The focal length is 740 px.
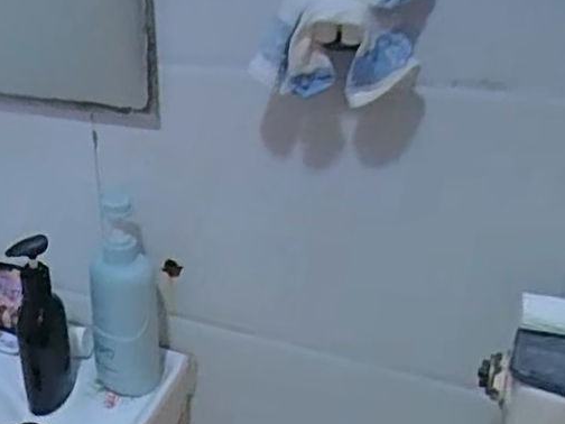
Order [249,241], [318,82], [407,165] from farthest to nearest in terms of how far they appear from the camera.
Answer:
[249,241]
[407,165]
[318,82]

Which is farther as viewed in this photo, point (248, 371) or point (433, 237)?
point (248, 371)

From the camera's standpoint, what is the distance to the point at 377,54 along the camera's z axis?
605 mm

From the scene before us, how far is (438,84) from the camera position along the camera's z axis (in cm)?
64.5

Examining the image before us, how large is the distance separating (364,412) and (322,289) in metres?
0.138

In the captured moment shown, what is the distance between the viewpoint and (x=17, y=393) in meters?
0.830

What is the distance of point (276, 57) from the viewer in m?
0.631

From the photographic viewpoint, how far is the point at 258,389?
0.874m

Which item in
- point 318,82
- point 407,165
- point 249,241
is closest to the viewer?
point 318,82

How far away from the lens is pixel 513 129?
67.4 cm

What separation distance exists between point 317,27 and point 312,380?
1.364 feet

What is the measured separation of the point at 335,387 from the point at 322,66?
379 mm

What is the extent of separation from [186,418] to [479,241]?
0.411 m

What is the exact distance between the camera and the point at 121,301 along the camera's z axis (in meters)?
0.766

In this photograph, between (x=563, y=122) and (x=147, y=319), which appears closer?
(x=563, y=122)

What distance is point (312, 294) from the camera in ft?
2.753

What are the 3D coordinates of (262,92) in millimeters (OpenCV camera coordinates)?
(-18, -105, 658)

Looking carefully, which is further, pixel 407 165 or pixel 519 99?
pixel 407 165

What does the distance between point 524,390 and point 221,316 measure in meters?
0.329

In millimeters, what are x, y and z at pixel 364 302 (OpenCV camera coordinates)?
(83, 95, 832)

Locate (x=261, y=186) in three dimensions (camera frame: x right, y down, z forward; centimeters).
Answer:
(-2.3, -2.6, 76.1)

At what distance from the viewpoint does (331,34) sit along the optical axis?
23.25 inches

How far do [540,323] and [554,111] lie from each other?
0.557 ft
